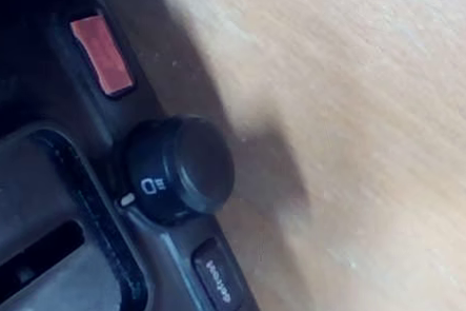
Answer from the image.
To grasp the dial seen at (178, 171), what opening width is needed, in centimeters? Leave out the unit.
3.7
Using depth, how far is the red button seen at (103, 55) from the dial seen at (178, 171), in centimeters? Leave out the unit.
4.9
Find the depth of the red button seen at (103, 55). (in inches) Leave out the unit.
10.3
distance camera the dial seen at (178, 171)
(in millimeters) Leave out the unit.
251
